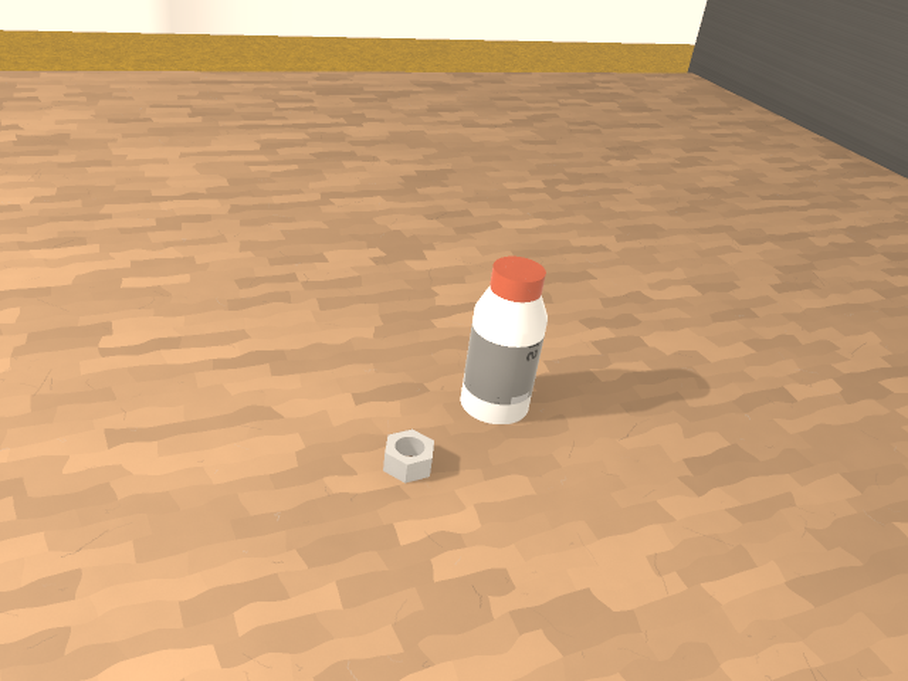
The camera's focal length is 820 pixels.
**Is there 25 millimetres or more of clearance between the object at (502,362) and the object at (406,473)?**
Yes.

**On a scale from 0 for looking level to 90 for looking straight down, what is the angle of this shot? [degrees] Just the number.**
33

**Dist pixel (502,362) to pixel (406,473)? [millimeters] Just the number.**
85

